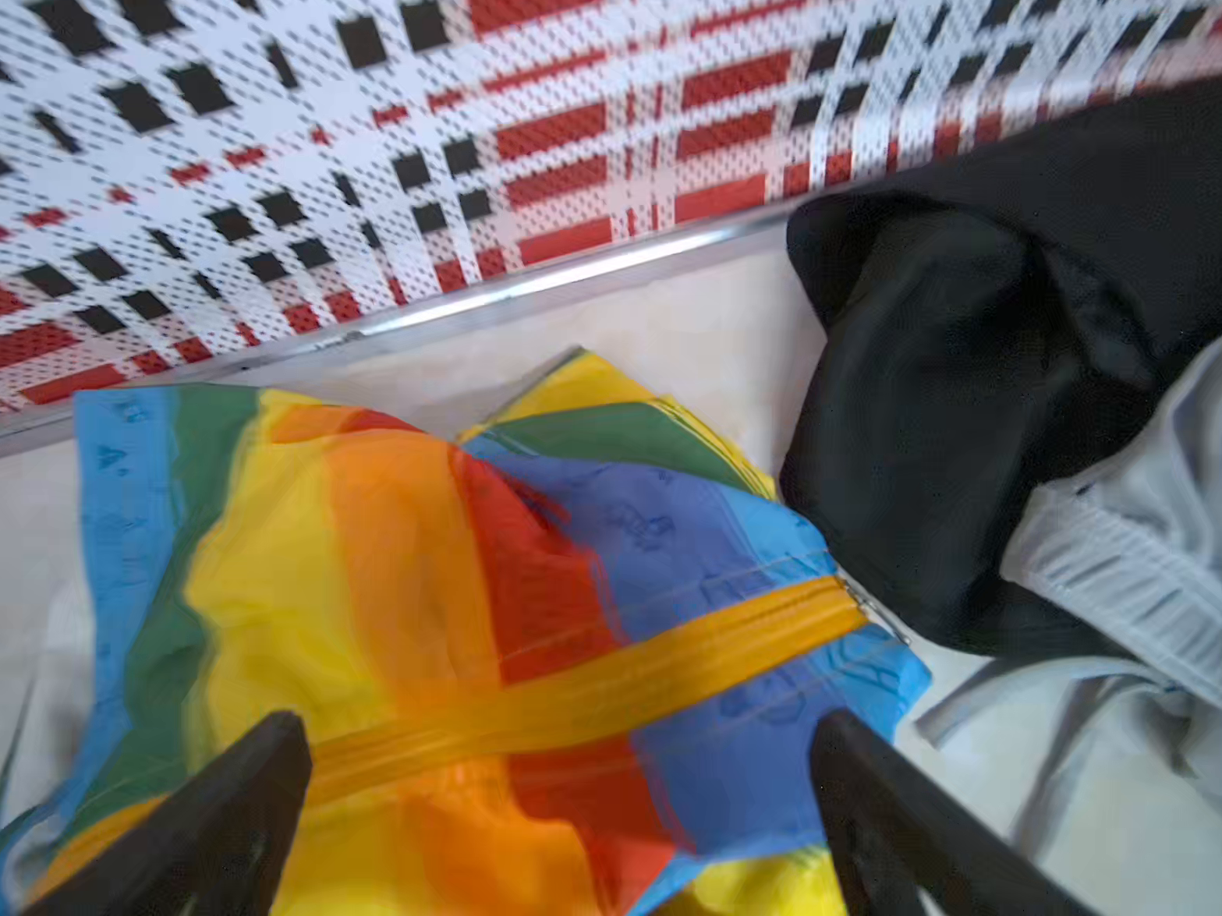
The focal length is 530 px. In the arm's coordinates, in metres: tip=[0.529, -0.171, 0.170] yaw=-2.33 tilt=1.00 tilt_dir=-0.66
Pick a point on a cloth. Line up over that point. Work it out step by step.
Cloth: at (564, 586)
Going straight down, the gripper lands at: (580, 753)
Error right in the image ≈ -0.003 m
Error up in the image ≈ 0.040 m
Image right, in the arm's axes = (cos(yaw), sin(yaw)) = (cos(-2.33), sin(-2.33)) = (-0.688, -0.725)
Image up, in the arm's axes = (-sin(yaw), cos(yaw)) = (0.725, -0.688)
Move = error right * image right + error up * image up = -0.003 * (-0.688, -0.725) + 0.040 * (0.725, -0.688) = (0.031, -0.025) m
Target = tip + move = (0.529, -0.171) + (0.031, -0.025) = (0.560, -0.196) m
Length of the move = sqrt(0.031^2 + (-0.025)^2) = 0.040 m
Already lined up (within 0.02 m)? 0.040 >= 0.02, so no
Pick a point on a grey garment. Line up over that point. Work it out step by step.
Grey garment: at (1152, 543)
Going straight down, the gripper lands at: (580, 753)
Error right in the image ≈ 0.197 m
Error up in the image ≈ 0.059 m
Image right, in the arm's axes = (cos(yaw), sin(yaw)) = (cos(-2.33), sin(-2.33)) = (-0.688, -0.725)
Image up, in the arm's axes = (-sin(yaw), cos(yaw)) = (0.725, -0.688)
Move = error right * image right + error up * image up = 0.197 * (-0.688, -0.725) + 0.059 * (0.725, -0.688) = (-0.093, -0.183) m
Target = tip + move = (0.529, -0.171) + (-0.093, -0.183) = (0.436, -0.354) m
Length of the move = sqrt((-0.093)^2 + (-0.183)^2) = 0.205 m
Already lined up (within 0.02 m)? 0.205 >= 0.02, so no
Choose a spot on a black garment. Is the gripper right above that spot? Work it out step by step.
Black garment: at (1022, 281)
Going straight down, the gripper lands at: (580, 753)
Error right in the image ≈ 0.196 m
Error up in the image ≈ 0.168 m
Image right, in the arm's axes = (cos(yaw), sin(yaw)) = (cos(-2.33), sin(-2.33)) = (-0.688, -0.725)
Image up, in the arm's axes = (-sin(yaw), cos(yaw)) = (0.725, -0.688)
Move = error right * image right + error up * image up = 0.196 * (-0.688, -0.725) + 0.168 * (0.725, -0.688) = (-0.013, -0.258) m
Target = tip + move = (0.529, -0.171) + (-0.013, -0.258) = (0.516, -0.429) m
Length of the move = sqrt((-0.013)^2 + (-0.258)^2) = 0.258 m
Lined up (within 0.02 m)? 0.258 >= 0.02, so no
